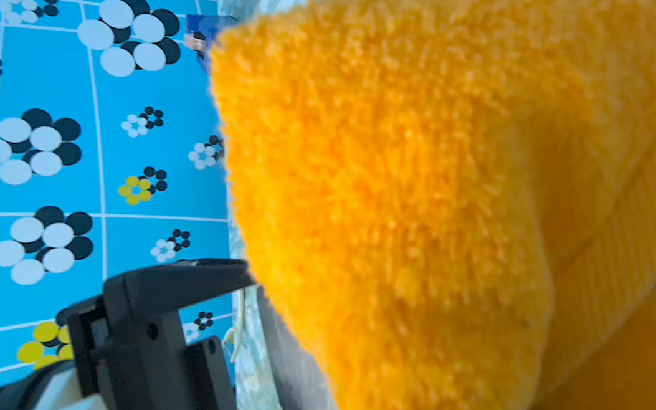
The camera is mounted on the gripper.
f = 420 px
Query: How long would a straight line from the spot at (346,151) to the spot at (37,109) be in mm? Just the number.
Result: 831
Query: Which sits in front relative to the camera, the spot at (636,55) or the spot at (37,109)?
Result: spot at (636,55)
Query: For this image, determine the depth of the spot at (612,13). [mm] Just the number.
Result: 52
